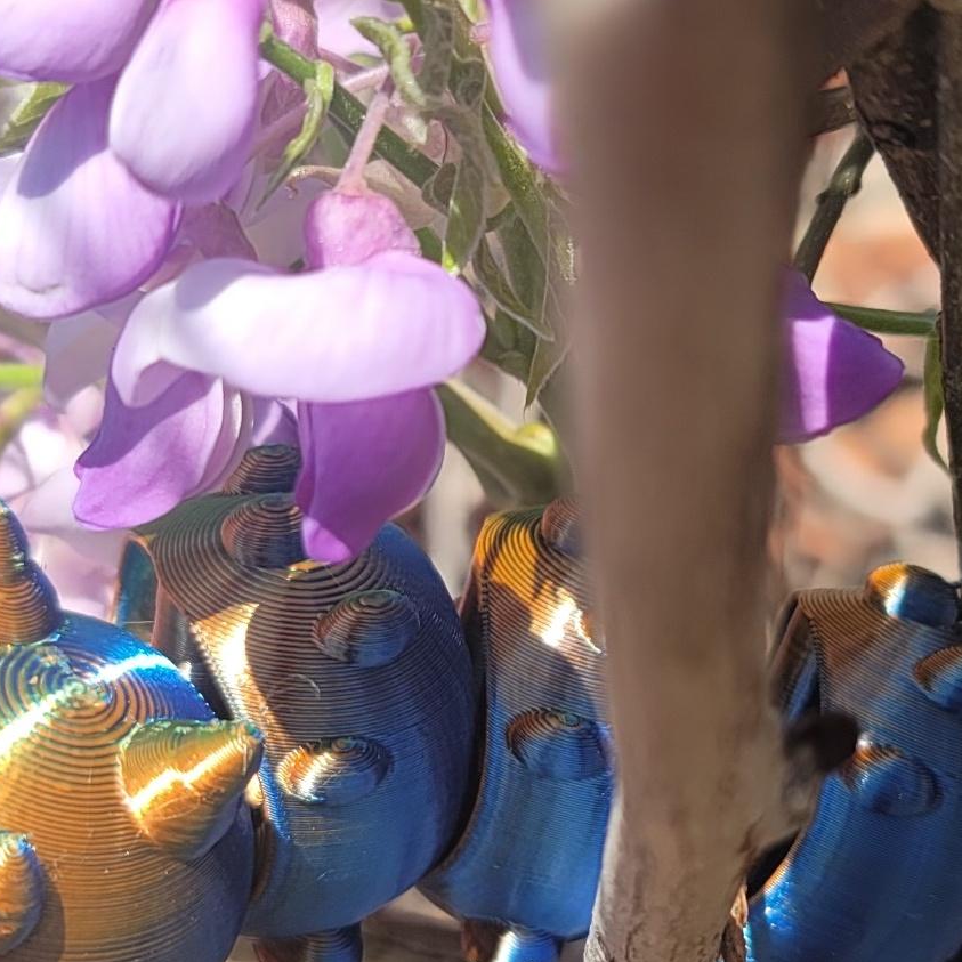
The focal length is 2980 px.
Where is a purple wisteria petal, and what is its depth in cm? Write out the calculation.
Pixel: (316, 326)
Endpoints: (129, 324), (485, 329)
Size in the image = sqrt((485 - 129)^2 + (329 - 324)^2) = 356 px
Real size ≈ 2.0 cm
Depth = focal length * real size / size in the image = 2980 * 2.0 / 356 = 16.7 cm
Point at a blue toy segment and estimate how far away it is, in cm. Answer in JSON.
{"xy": [320, 706], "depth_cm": 19.1}
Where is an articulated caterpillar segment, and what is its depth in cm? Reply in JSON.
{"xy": [1, 834], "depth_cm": 17.9}
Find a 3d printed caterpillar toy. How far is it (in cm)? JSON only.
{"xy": [490, 797], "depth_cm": 19.8}
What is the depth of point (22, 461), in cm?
22.8
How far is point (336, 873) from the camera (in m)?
0.19
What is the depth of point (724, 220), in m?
0.12
